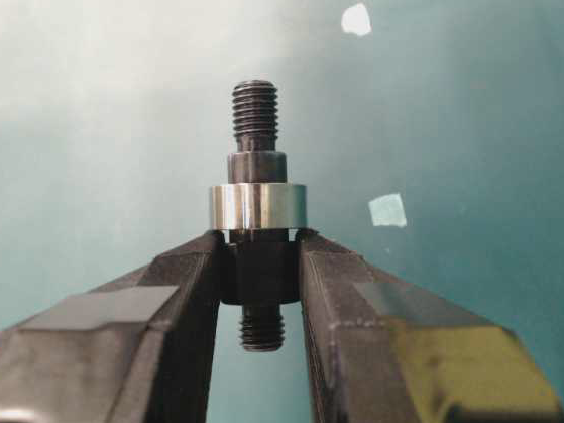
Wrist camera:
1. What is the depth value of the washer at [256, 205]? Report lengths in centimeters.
15.5 cm
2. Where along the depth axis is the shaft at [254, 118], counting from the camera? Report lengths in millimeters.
160 mm
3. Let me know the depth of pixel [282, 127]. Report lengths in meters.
0.255 m
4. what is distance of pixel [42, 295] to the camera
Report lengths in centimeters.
24.0 cm
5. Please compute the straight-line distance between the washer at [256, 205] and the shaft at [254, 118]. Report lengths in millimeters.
22 mm
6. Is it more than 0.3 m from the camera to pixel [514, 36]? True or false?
false
